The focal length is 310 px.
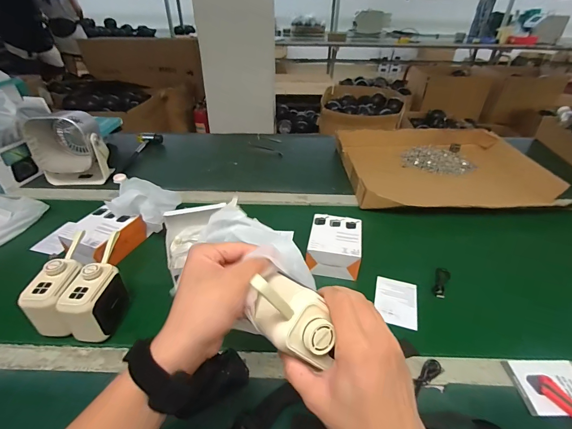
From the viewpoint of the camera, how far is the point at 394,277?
600 mm

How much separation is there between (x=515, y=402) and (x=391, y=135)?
852mm

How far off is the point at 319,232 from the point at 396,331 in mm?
217

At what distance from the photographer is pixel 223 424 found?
367 mm

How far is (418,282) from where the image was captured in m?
0.584

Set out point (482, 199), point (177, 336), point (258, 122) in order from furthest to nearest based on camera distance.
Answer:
point (258, 122), point (482, 199), point (177, 336)

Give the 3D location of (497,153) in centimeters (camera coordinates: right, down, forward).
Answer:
(68.3, -19.8, 99.4)

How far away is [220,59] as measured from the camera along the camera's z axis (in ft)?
7.659

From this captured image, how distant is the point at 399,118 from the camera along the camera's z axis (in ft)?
6.114

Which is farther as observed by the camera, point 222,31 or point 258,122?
point 258,122

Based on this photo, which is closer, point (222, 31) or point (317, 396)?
point (317, 396)

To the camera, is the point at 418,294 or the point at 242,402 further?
the point at 418,294

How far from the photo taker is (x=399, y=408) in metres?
0.229

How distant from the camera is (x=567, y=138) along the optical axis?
1011 mm

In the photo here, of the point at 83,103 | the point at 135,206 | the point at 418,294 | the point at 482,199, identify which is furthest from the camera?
the point at 83,103

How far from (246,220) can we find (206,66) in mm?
2372

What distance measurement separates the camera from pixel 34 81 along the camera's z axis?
196.9cm

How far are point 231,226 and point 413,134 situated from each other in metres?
0.936

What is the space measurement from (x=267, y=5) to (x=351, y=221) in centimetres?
225.1

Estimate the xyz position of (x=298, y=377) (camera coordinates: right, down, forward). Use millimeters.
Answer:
(10, 133, 252)

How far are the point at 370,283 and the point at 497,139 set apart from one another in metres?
0.809

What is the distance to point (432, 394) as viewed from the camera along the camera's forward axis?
41.5cm

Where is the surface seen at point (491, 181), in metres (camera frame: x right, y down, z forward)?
(0.578, -0.093, 0.867)
